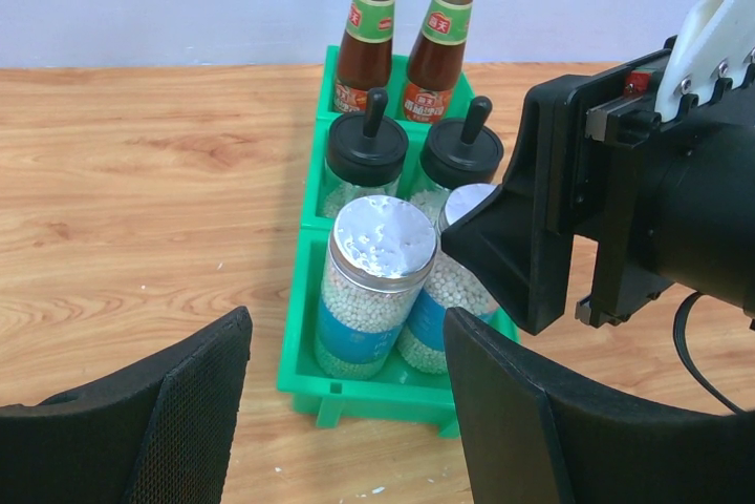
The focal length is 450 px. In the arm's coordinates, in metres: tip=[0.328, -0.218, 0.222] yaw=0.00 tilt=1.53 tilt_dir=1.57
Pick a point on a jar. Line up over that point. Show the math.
Jar: at (382, 240)
Going straight down, the gripper lands at: (313, 466)
Offset right in the picture ~ 0.022 m
Offset up in the picture ~ 0.075 m
Picture right, in the arm's axes = (cos(yaw), sin(yaw)) = (cos(0.00), sin(0.00)) = (1.000, 0.000)
Picture up, in the arm's axes = (-sin(yaw), cos(yaw)) = (0.000, 1.000)
Move = offset right * picture right + offset up * picture up = 0.022 * (1.000, 0.000) + 0.075 * (0.000, 1.000) = (0.022, 0.075) m
Goal = tip + move = (0.328, -0.218) + (0.022, 0.075) = (0.350, -0.143) m
Length of the move = sqrt(0.022**2 + 0.075**2) = 0.078 m
Already lined up (within 0.02 m)? 0.078 >= 0.02, so no
